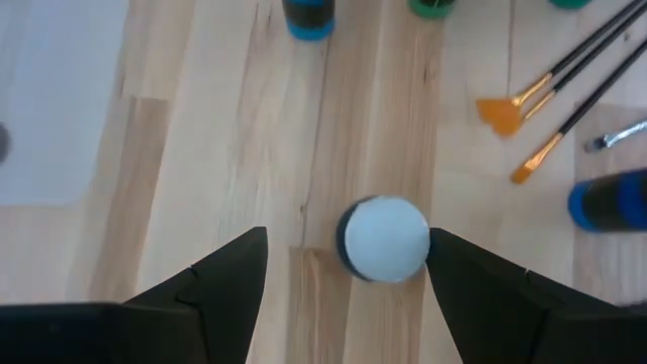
please estimate depth for the surface at [375, 97]
1. 217mm 2. 624mm 3. 368mm
=> 1.
Distance from camera to the surface at [467, 290]: does it exceed 200mm?
1. No 2. Yes
=> 1.
Distance from camera to the surface at [588, 185] minus distance to the surface at [521, 291]: what is it?
1. 38mm 2. 21mm 3. 128mm 4. 70mm
=> 3.
distance from camera to the surface at [27, 128]?
1. 2050mm 2. 974mm 3. 220mm 4. 463mm
=> 3.
Say whether the surface at [478, 265] sits closer to the lens than the surface at [627, 169] does.
1. No 2. Yes
=> 2.
